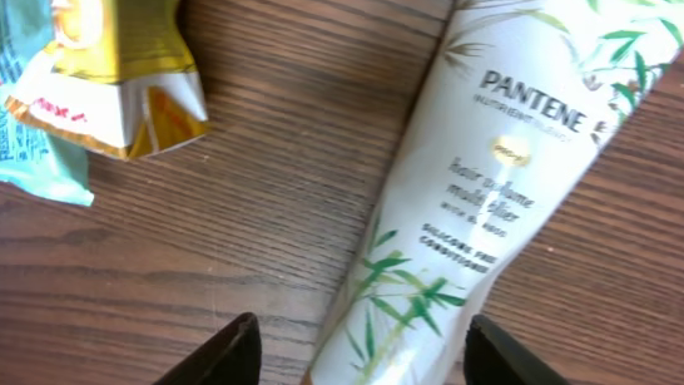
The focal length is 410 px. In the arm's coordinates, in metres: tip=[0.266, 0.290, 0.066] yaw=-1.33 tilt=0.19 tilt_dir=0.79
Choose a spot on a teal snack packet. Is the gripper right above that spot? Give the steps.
Teal snack packet: at (15, 156)
Going straight down, the gripper lands at: (373, 263)
Gap right in the picture ~ -0.130 m
Gap up in the picture ~ 0.032 m
Picture right, in the arm's axes = (cos(yaw), sin(yaw)) = (cos(-1.33), sin(-1.33)) = (0.238, -0.971)
Picture up, in the arm's axes = (-sin(yaw), cos(yaw)) = (0.971, 0.238)
Move = gap right * picture right + gap up * picture up = -0.130 * (0.238, -0.971) + 0.032 * (0.971, 0.238) = (0.000, 0.134) m
Goal = tip + move = (0.266, 0.290) + (0.000, 0.134) = (0.266, 0.424) m
Distance to move = sqrt(0.000**2 + 0.134**2) = 0.134 m
Lined up (within 0.02 m)? 0.134 >= 0.02, so no
